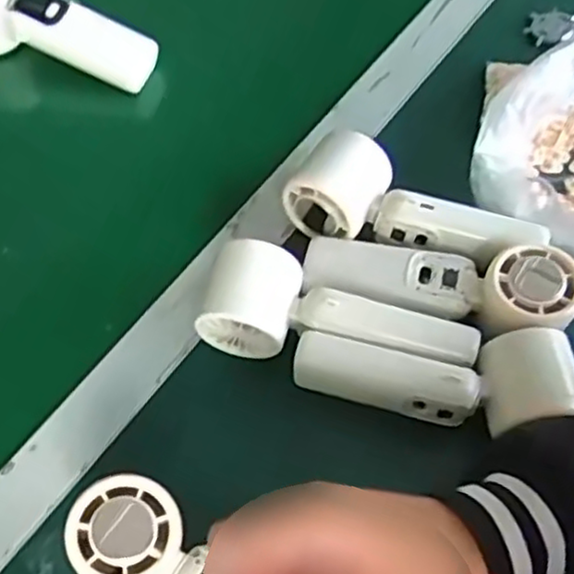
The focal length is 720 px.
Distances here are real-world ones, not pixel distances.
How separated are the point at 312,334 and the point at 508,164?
0.18m

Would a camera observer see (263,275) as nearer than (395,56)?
Yes

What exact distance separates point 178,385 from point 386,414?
0.13 m

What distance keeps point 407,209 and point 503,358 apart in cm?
11.2

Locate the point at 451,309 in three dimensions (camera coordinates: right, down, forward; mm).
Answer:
(100, 15, 438)

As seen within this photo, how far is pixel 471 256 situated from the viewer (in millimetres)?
464

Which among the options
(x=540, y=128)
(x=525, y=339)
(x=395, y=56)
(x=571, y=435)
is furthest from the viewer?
(x=395, y=56)

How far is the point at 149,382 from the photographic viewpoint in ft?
1.44

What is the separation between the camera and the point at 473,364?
41.5 centimetres

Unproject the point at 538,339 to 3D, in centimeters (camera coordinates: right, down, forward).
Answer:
(14.4, 3.1, 40.8)

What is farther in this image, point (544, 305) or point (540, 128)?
point (540, 128)

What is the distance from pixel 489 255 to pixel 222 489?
8.75 inches

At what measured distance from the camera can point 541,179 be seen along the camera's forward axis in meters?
0.53

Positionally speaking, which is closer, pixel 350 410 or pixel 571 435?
pixel 571 435

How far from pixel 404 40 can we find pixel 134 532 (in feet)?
1.48

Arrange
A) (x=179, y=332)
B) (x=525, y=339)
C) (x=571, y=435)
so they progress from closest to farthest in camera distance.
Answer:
(x=571, y=435) < (x=525, y=339) < (x=179, y=332)

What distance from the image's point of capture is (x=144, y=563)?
339 mm

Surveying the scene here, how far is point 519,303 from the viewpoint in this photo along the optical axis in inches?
16.43

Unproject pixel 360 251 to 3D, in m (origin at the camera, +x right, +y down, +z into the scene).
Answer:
(0.047, -0.021, 0.464)

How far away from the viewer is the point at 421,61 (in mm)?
605

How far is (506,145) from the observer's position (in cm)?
48.9

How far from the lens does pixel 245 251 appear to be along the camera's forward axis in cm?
43.8

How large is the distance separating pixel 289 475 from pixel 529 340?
160 millimetres
